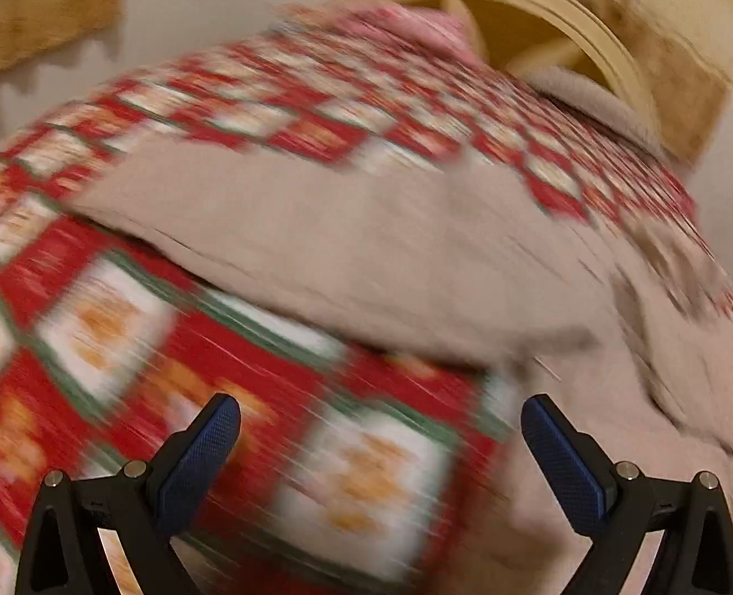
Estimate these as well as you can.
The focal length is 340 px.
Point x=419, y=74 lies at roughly 73.7 centimeters from the camera.
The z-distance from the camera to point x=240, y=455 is 15.8 centimeters.
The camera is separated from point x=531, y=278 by 22.9 centimeters.
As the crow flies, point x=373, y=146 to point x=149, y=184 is 26.3 centimeters.
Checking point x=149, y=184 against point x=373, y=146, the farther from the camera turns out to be point x=373, y=146.
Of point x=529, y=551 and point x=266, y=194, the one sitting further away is point x=266, y=194.
